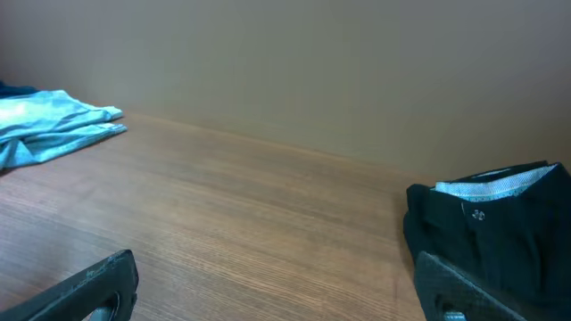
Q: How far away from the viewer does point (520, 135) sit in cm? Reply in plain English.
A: I'd say 50.9 cm.
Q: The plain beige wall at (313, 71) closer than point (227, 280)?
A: no
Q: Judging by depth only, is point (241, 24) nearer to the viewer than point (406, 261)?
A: no
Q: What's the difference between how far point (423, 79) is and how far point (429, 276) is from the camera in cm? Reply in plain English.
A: 42.5 cm farther.
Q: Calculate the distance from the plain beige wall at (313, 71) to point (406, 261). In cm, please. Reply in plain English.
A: I get 37.3 cm.
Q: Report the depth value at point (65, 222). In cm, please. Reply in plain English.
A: The depth is 36.6 cm.
